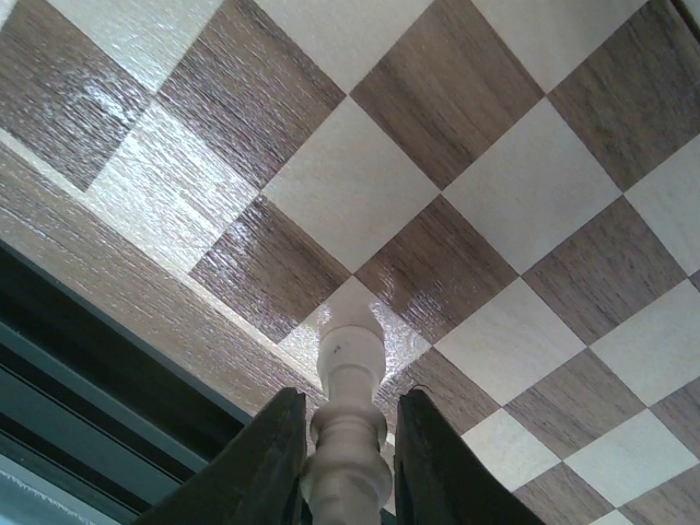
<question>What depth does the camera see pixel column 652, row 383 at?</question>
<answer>Pixel column 652, row 383 sits about 12.1 cm away.</answer>
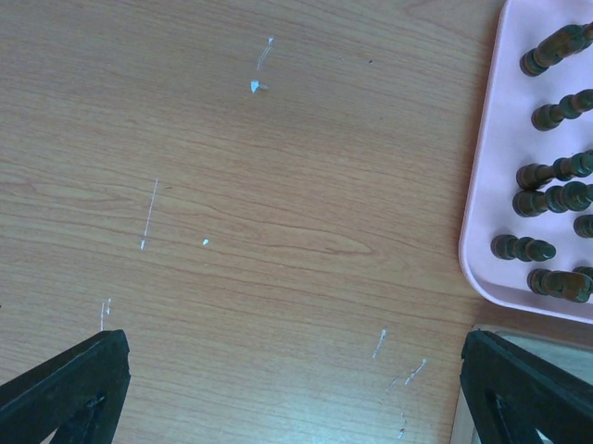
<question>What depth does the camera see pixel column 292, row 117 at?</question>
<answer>Pixel column 292, row 117 sits about 23.4 cm away.</answer>
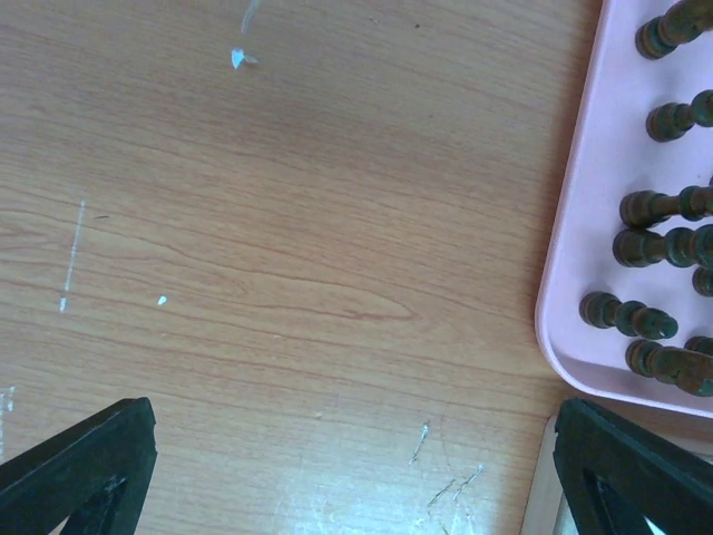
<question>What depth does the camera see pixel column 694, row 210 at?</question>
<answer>Pixel column 694, row 210 sits about 16.3 cm away.</answer>
